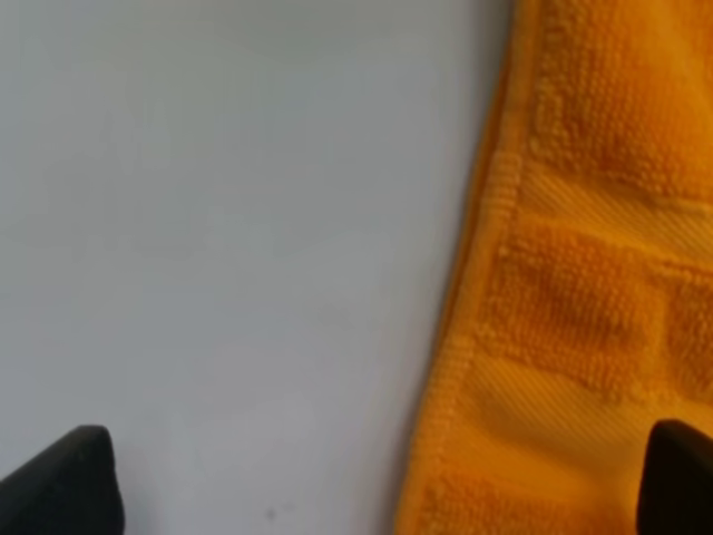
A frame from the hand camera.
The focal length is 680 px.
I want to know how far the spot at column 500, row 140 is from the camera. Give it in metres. In camera coordinates, the spot at column 500, row 140 has a depth of 0.117 metres.
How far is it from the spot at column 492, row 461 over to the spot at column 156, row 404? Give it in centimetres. Straight-line distance, the spot at column 492, row 461 to the spot at column 156, row 404: 6.9 centimetres.
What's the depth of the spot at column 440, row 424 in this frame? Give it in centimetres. Along the camera's viewing axis, the spot at column 440, row 424 is 12.9 centimetres out.
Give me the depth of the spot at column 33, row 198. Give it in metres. The range from the camera to the spot at column 33, row 198 is 0.128 metres.
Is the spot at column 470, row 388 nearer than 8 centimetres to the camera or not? no
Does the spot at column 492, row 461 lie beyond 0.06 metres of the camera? yes
